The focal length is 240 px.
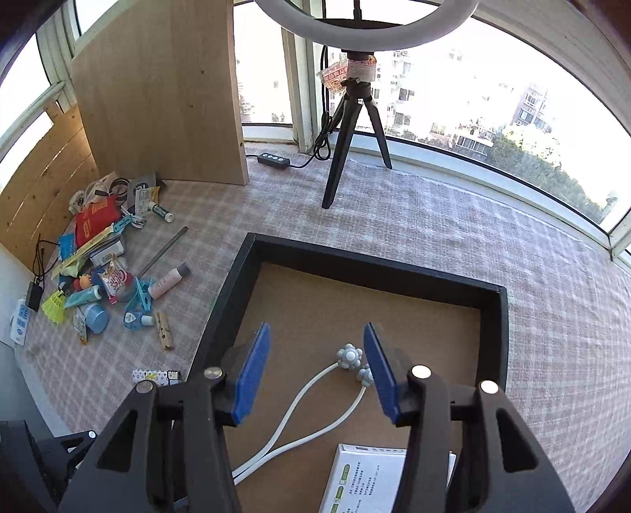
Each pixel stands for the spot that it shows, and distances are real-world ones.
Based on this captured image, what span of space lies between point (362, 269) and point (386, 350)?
177 mm

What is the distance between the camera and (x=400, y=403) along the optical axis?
66mm

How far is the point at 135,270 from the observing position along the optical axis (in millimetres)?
316

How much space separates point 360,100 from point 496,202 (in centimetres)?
30.9

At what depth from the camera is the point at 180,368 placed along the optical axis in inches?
9.56

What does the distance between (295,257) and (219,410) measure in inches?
8.82

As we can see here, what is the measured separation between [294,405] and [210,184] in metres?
0.383

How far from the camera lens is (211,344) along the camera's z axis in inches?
8.48

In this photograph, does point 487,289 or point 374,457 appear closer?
point 374,457

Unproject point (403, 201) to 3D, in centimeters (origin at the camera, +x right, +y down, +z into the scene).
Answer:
(13.5, -9.5, 35.3)

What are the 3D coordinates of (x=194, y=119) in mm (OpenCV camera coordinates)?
(-196, -231, 305)

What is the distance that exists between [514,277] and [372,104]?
323 millimetres

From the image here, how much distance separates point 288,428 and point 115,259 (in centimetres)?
34.2

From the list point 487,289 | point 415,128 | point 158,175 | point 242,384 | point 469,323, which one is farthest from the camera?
point 158,175

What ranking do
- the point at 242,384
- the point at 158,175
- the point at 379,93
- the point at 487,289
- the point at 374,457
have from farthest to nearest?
1. the point at 158,175
2. the point at 379,93
3. the point at 487,289
4. the point at 374,457
5. the point at 242,384

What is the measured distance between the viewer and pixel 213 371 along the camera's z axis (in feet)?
0.244

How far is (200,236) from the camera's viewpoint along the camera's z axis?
33.8cm

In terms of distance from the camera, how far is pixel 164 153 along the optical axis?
0.370m

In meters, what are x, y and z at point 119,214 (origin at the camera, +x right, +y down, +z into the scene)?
(-0.346, -0.086, 0.317)

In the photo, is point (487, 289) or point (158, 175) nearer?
point (487, 289)

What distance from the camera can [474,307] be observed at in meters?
0.260

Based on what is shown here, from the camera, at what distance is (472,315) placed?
0.256m

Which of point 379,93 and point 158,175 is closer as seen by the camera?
point 379,93
